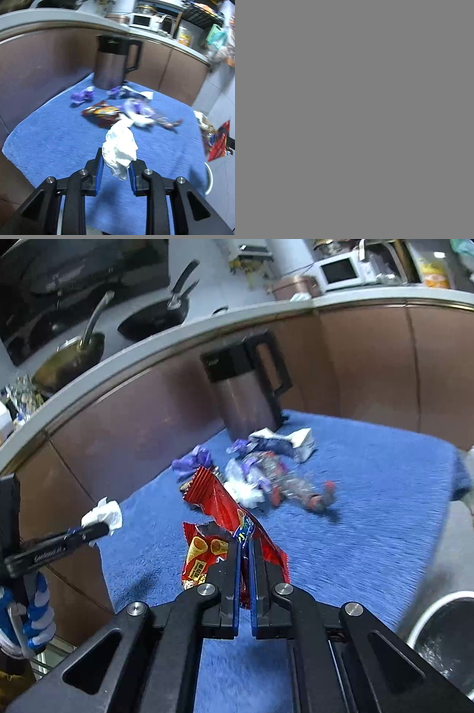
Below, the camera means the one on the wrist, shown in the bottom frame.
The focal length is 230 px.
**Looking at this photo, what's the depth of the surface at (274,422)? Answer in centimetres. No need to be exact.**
Its depth is about 53 cm.

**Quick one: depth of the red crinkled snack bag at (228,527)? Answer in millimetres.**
Roughly 129 mm.

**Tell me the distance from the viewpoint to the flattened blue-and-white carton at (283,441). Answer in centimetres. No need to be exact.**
Its depth is about 42 cm.

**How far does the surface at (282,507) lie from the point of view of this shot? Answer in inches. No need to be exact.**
Estimated at 13 in.

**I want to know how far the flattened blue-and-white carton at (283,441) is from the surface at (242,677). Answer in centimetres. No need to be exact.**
Straight line: 38 cm.

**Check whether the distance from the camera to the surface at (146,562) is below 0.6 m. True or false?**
true

